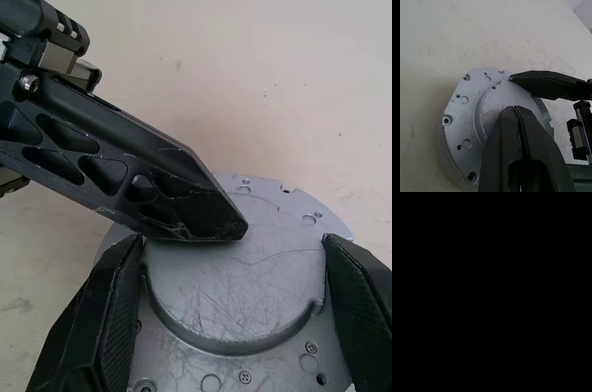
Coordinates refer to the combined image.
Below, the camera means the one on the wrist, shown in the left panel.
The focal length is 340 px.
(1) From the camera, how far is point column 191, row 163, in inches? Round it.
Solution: Approximately 4 in
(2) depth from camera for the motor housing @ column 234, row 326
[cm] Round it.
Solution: Approximately 9 cm
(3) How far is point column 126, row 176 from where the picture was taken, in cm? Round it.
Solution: Approximately 9 cm
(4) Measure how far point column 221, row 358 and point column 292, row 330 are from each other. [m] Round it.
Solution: Approximately 0.02 m
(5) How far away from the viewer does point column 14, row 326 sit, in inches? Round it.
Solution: Approximately 5 in
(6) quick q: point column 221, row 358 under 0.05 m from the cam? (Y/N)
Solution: N
